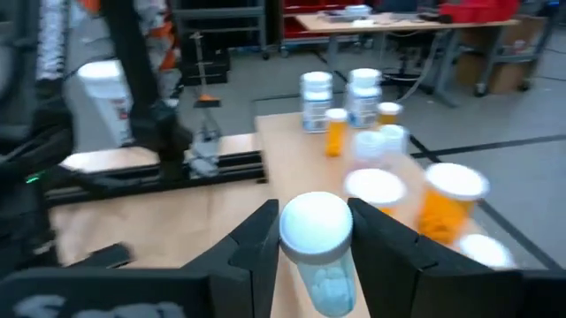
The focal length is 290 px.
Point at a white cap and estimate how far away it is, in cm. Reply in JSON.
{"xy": [315, 221], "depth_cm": 9.8}
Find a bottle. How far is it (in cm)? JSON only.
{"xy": [315, 79], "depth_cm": 40.9}
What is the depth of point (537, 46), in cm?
280.7
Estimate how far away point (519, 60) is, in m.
2.799
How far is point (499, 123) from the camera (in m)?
2.476
